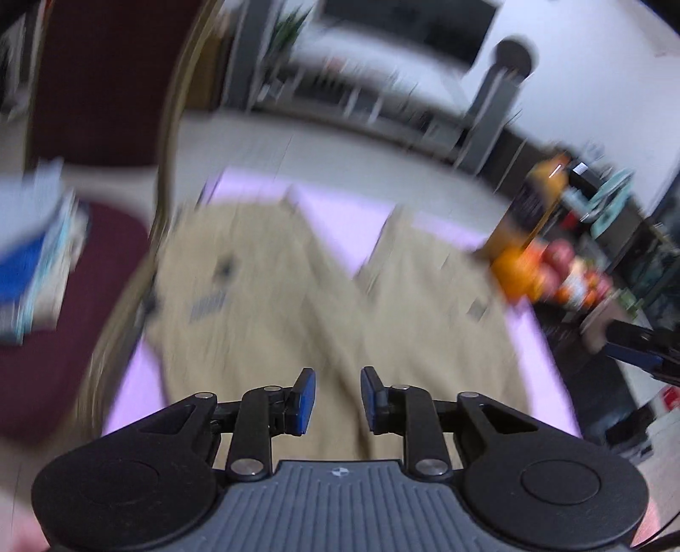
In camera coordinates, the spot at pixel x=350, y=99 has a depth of 1860 mm.
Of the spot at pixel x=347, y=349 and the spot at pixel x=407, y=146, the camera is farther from the spot at pixel x=407, y=146.
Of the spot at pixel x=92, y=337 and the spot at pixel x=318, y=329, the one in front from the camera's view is the spot at pixel x=92, y=337.
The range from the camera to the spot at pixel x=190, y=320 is 346 mm.
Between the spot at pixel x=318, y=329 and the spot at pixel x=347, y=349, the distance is 43 mm.
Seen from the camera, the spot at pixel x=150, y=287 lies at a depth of 350 mm.
